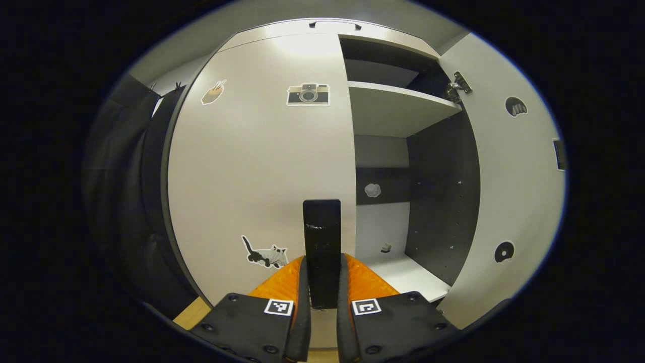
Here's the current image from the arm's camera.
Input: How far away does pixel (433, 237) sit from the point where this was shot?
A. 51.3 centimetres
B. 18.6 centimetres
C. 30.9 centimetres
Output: C.
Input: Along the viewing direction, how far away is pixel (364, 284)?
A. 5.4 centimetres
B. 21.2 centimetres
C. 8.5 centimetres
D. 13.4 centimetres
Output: C.
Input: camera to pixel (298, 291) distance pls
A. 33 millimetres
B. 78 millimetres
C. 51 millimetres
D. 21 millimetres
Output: B.
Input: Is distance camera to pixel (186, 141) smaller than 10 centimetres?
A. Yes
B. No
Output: B.
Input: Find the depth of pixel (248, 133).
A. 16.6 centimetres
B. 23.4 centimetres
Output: A.
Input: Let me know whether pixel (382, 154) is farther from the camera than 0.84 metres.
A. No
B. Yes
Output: A.
